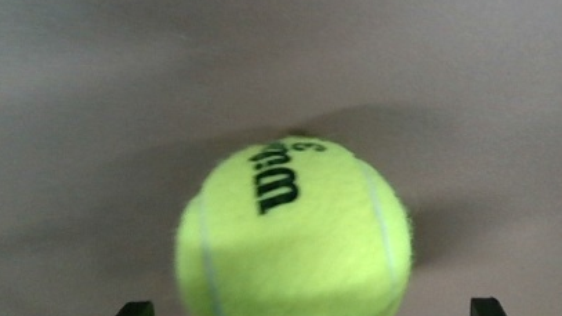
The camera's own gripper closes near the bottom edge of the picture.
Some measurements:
- How far the fingers are from the tennis ball seen at column 294, row 255? Measure in cm. No need to be exact. Answer in JSON.
- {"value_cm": 4}
